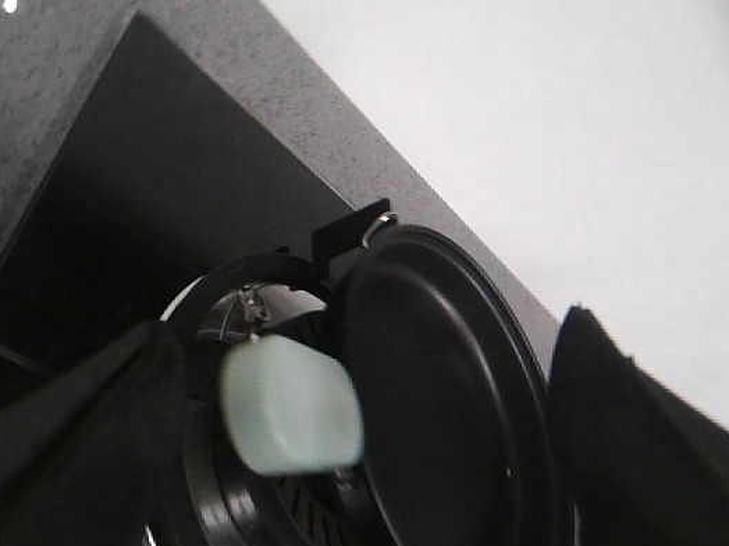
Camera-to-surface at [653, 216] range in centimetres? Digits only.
55.8
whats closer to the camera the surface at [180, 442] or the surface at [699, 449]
surface at [699, 449]
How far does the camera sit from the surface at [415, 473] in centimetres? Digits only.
27.1
